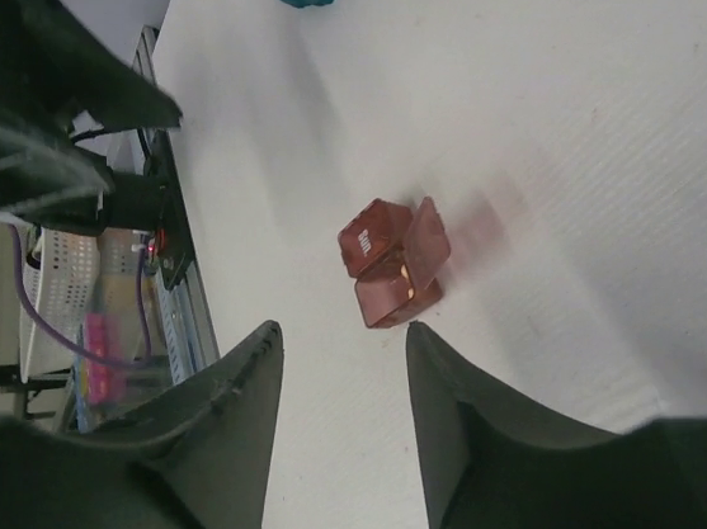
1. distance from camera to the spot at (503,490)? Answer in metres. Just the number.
0.060
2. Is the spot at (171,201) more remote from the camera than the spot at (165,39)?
no
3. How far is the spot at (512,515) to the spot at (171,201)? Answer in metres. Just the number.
0.534
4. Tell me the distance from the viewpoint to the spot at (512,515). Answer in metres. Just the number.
0.060
